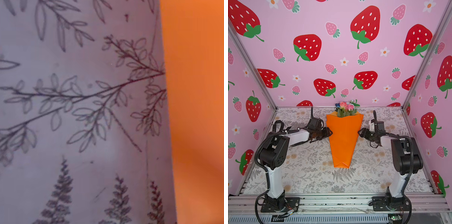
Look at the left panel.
The picture puts point [109, 161] at a depth of 4.3 inches.
The segment joining point [67, 101] and point [78, 213] has a length of 1.3 inches.
Point [55, 186] sits 4.1 inches from the camera.
The camera's distance to point [78, 213] comes out to 4.2 inches.
